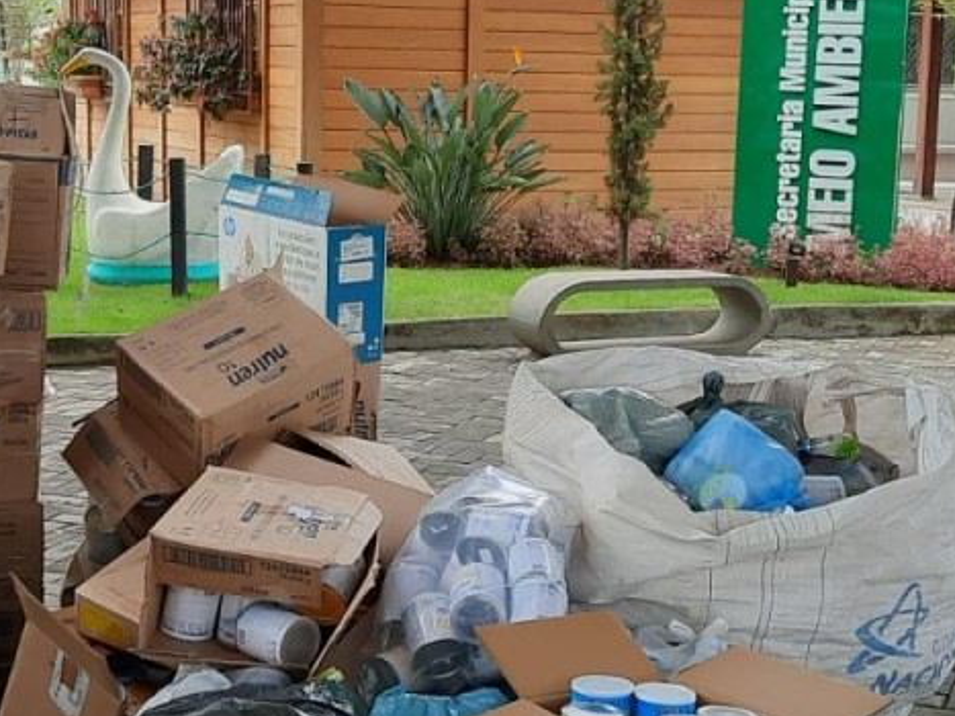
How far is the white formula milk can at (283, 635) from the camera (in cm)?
393.0
